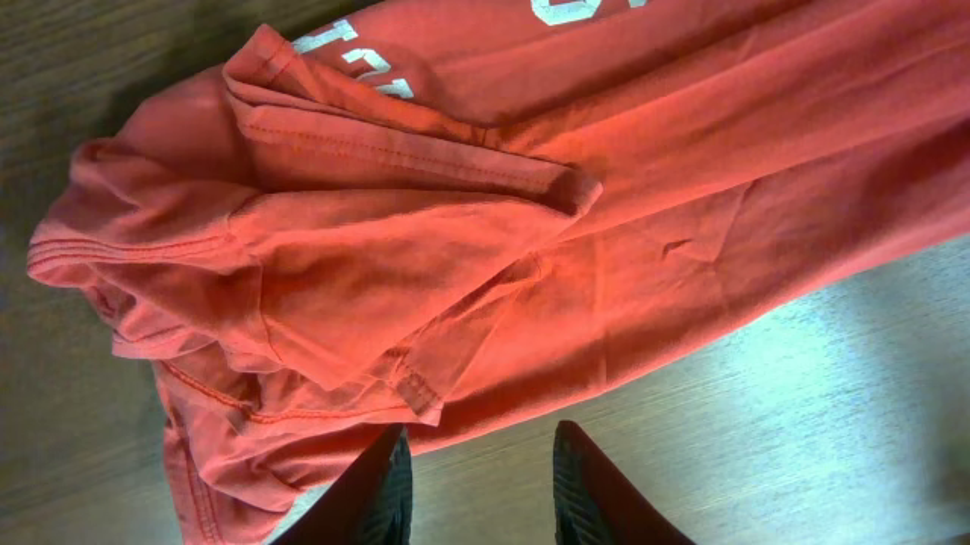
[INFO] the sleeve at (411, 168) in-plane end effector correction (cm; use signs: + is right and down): -3, -2
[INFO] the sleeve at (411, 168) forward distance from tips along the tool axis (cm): 13
